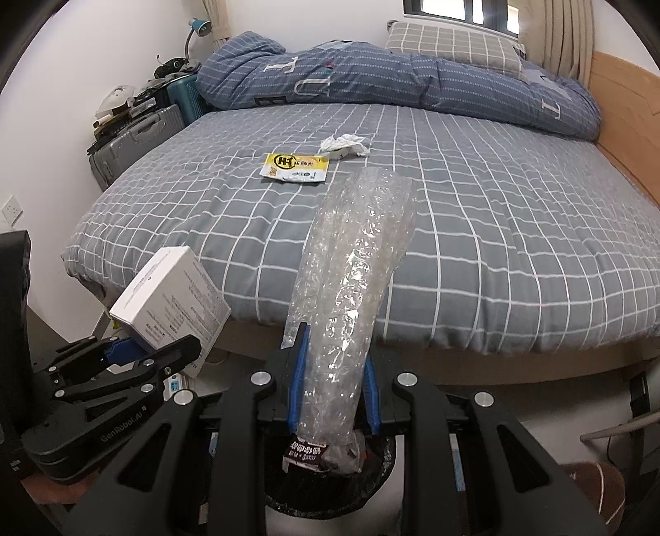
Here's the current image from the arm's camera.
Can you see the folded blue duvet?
Yep.
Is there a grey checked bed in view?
Yep.
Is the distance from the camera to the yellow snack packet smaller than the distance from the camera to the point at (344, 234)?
Nope.
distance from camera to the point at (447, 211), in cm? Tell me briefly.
Measured from the camera, the point at (447, 211) is 30.8cm away.
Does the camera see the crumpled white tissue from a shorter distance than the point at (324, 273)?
Nope.
